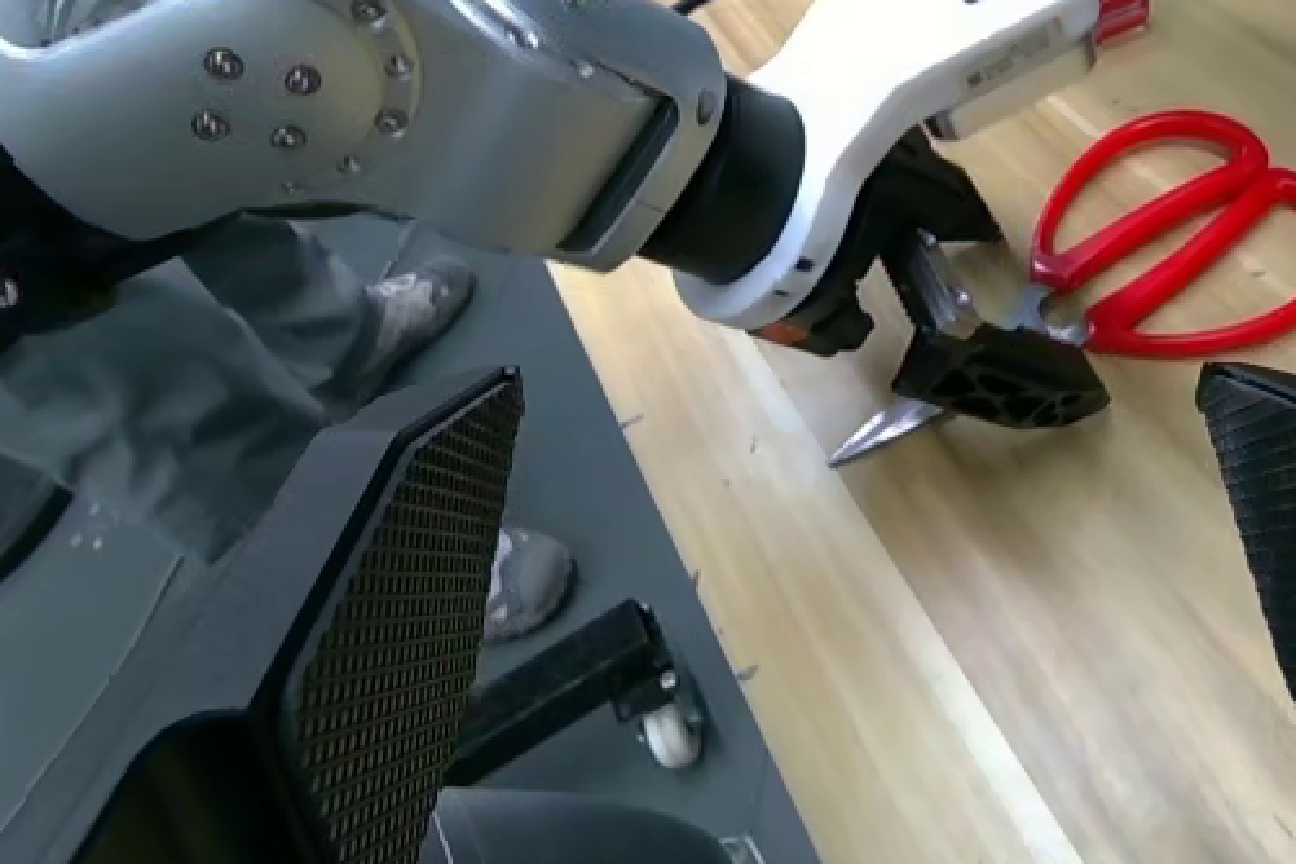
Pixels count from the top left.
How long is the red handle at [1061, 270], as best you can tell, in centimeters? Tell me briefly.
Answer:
About 7.5 centimetres.
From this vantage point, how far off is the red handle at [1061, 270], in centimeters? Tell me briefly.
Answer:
It's 31.3 centimetres away.
